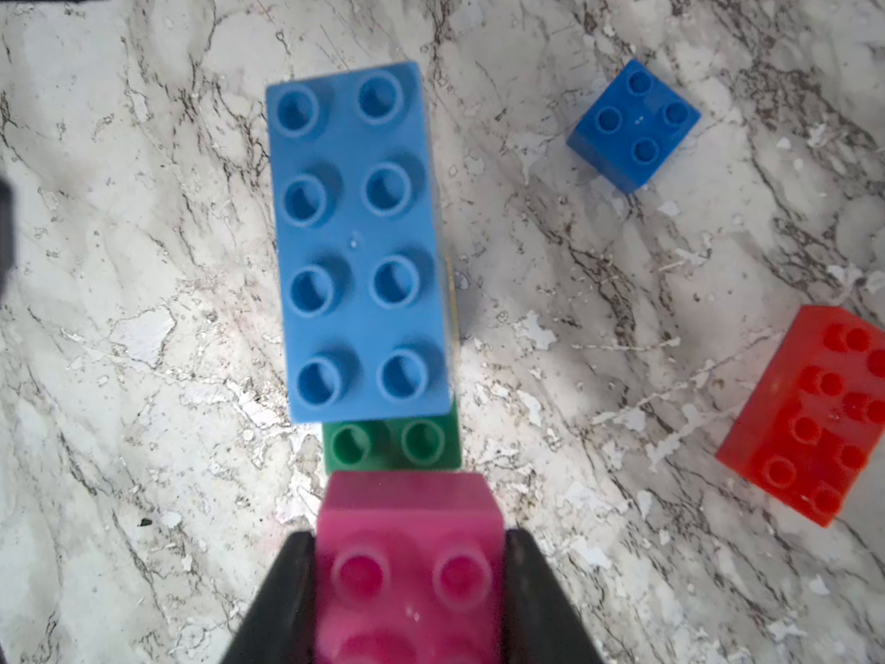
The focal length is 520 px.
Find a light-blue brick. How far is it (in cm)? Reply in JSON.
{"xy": [362, 243], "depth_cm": 9.8}
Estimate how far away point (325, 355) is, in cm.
9.7
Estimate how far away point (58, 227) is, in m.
0.239
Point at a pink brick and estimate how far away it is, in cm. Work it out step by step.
Pixel: (408, 600)
Opposite edges: (317, 594), (502, 597)
Apparent span = sqrt((502 - 317)**2 + (597 - 594)**2) = 185 px
Actual span ~ 2.9 cm
Distance from the camera = focal length * actual span / apparent span = 520 * 2.9 / 185 = 8.2 cm
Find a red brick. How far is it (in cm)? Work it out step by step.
Pixel: (818, 414)
Opposite edges: (771, 495), (870, 324)
Apparent span = sqrt((870 - 771)**2 + (495 - 324)**2) = 198 px
Actual span ~ 6.2 cm
Distance from the camera = focal length * actual span / apparent span = 520 * 6.2 / 198 = 16.3 cm
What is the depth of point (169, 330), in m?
0.229
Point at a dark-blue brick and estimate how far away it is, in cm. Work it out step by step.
Pixel: (634, 127)
Opposite edges: (598, 99), (668, 158)
Apparent span = sqrt((668 - 598)**2 + (158 - 99)**2) = 92 px
Actual span ~ 3.2 cm
Distance from the camera = focal length * actual span / apparent span = 520 * 3.2 / 92 = 18.1 cm
